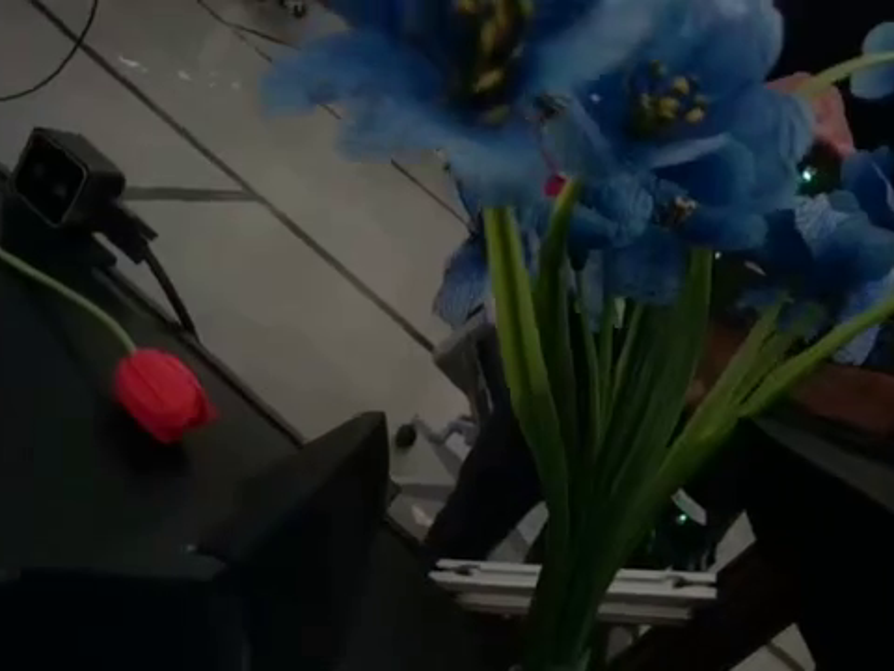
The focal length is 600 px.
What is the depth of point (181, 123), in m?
2.56
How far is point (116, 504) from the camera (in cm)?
26.5
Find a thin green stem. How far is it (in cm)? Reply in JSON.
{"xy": [885, 58], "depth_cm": 13.1}
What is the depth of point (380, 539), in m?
0.35
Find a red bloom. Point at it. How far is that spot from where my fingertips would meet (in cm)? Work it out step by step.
Where the fingertips would meet: at (570, 446), depth ≈ 11.0 cm
Red bloom: at (157, 384), depth ≈ 28.4 cm
Forward = object depth − fingertip depth = 28.4 − 11.0 = 17.4 cm
Right of the fingertips ≈ -17.9 cm
Down from the fingertips ≈ 0.2 cm
Total distance = √(forward² + right² + down²) = √(17.4² + (-17.9)² + 0.2²) = 25.0 cm
